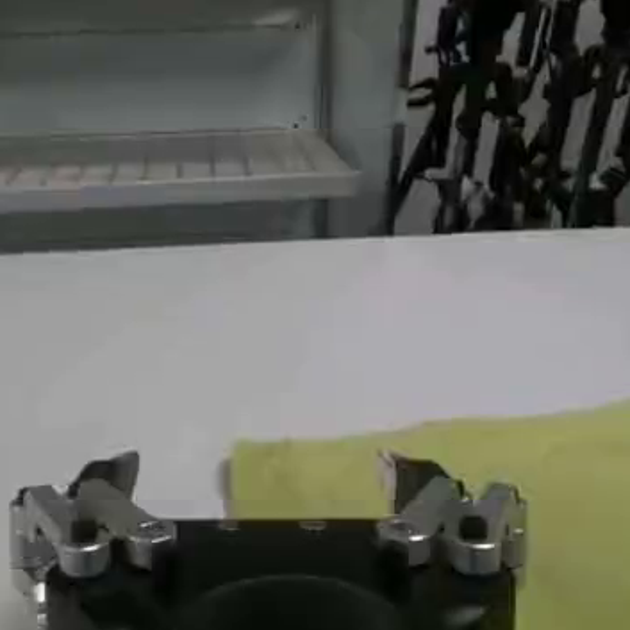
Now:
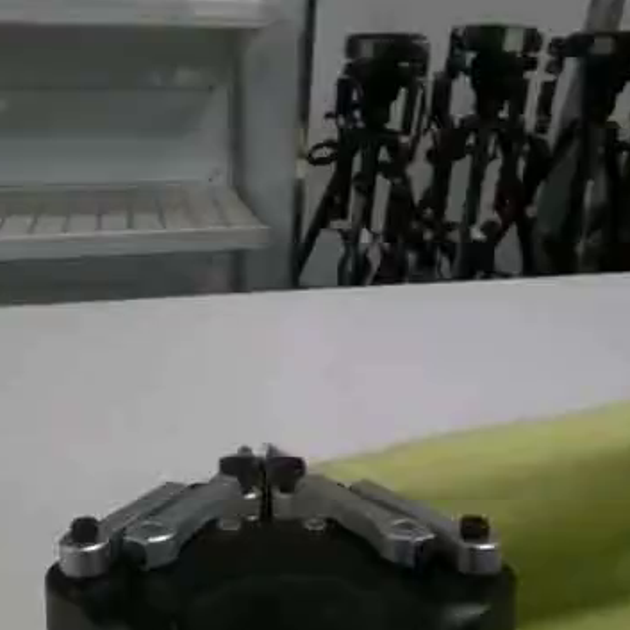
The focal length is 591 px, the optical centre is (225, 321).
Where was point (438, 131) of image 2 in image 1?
[558, 63]
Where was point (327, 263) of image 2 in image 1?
[419, 214]
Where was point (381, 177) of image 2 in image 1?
[488, 118]
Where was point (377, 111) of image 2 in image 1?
[484, 44]
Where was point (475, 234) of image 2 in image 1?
[594, 183]
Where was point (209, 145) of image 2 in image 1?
[295, 88]
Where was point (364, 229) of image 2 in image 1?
[466, 176]
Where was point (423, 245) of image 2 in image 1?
[533, 194]
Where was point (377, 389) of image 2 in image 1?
[505, 347]
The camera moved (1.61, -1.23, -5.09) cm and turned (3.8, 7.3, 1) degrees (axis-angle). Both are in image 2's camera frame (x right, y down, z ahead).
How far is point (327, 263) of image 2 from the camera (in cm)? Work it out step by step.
Match in image 1: (419, 214)
Lens distortion: small
Corrected for the turn = (419, 214) rotated by (-3.8, -7.3, -1) degrees = (336, 254)
Shift in x = 336 - 327 = 9 px, too small to triangulate
Depth by eye ~ 148.9 cm
